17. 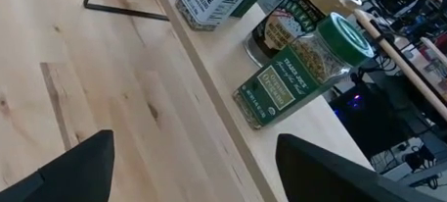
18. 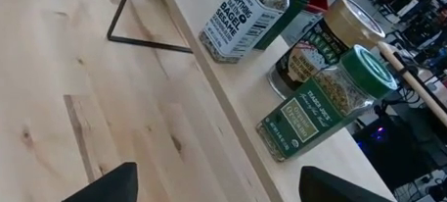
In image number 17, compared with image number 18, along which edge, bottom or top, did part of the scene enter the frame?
Bottom.

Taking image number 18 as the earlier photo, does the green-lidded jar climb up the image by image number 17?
Yes.

